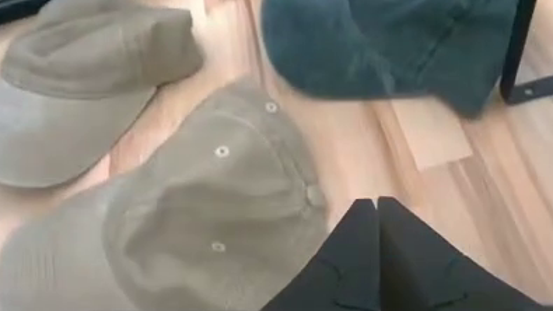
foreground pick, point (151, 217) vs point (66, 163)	point (151, 217)
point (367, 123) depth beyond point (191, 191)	7.3 cm
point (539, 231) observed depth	27.1 cm
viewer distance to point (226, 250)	27.4 cm
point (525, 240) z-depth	27.1 cm
